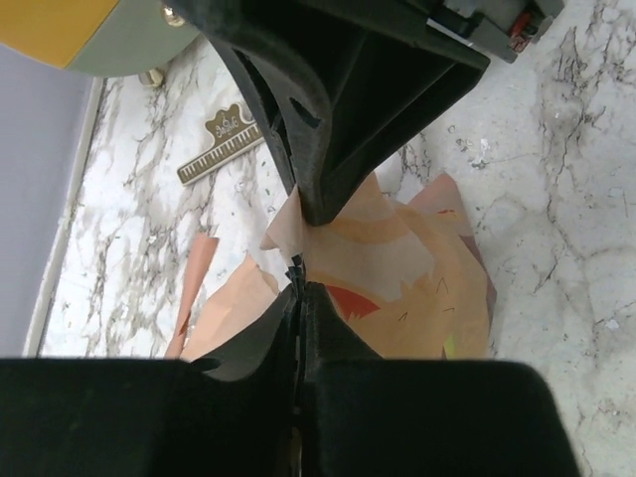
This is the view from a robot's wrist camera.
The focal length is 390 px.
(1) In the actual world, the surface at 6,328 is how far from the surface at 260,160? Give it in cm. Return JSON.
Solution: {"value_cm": 39.9}
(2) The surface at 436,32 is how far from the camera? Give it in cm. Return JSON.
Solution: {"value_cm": 8.0}
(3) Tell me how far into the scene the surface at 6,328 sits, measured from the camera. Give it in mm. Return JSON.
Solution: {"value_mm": 480}
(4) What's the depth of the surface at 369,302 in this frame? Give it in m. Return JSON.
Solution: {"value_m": 0.161}
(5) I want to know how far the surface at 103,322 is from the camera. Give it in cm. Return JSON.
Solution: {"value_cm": 43.5}
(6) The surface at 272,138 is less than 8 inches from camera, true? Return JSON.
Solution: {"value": true}
